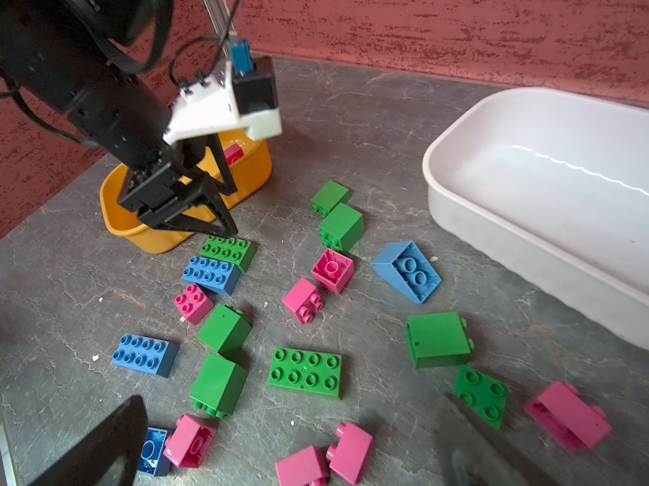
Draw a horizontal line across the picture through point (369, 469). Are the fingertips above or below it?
In the picture, the fingertips are above point (369, 469).
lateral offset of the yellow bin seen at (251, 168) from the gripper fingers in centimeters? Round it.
Probably 4 cm to the left.
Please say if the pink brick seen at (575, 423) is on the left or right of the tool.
From what I can see, right.
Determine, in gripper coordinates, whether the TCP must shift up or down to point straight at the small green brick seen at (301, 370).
Shift down.
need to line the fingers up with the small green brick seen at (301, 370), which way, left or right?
I'd say right.
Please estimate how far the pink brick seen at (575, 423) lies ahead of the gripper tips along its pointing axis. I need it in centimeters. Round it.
About 5 cm.
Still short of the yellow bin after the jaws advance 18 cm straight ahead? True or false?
True
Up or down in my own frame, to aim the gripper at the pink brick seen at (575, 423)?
It's down.
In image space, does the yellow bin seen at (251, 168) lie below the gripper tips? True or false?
False.
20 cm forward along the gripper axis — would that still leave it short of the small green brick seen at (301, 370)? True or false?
False
